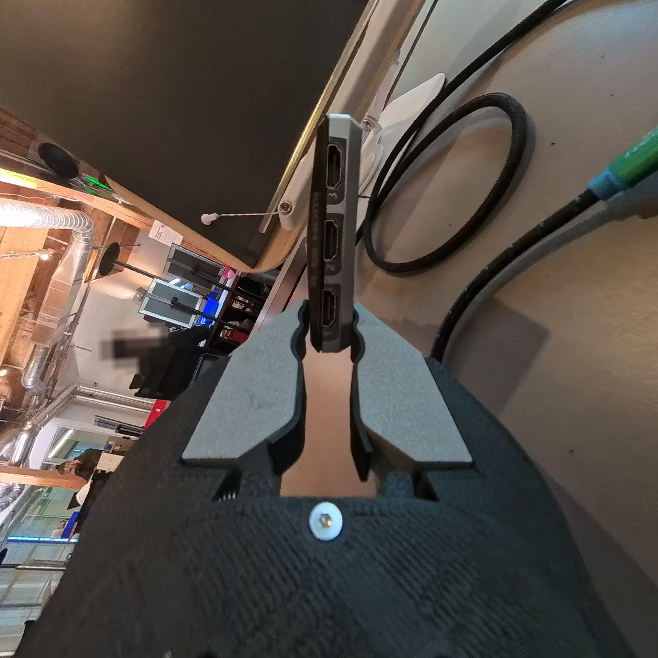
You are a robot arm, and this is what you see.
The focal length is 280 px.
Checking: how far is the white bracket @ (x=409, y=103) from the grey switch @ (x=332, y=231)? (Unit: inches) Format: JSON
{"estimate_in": 13.4}
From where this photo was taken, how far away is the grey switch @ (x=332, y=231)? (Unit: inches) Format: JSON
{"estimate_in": 4.2}
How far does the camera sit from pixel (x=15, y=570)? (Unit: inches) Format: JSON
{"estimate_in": 165.7}
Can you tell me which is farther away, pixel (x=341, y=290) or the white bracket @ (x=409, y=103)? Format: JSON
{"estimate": "white bracket @ (x=409, y=103)"}
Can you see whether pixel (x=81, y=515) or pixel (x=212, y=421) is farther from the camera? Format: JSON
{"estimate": "pixel (x=81, y=515)"}
